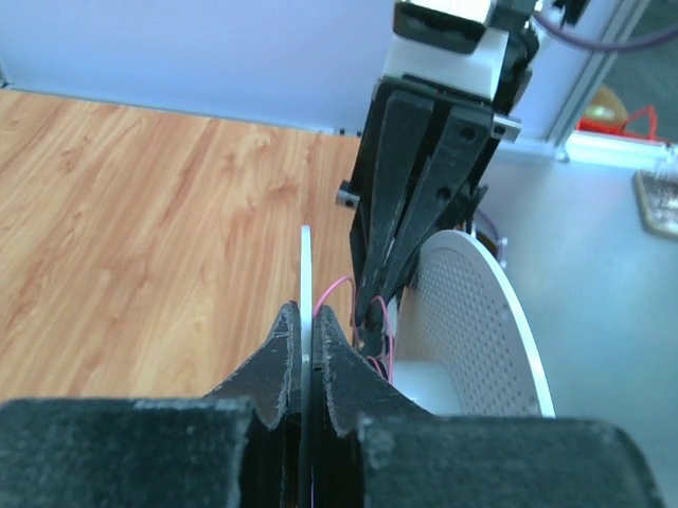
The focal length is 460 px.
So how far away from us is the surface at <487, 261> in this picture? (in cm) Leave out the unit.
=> 15.7
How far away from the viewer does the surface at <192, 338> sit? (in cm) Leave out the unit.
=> 48.2
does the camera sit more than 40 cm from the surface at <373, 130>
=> no
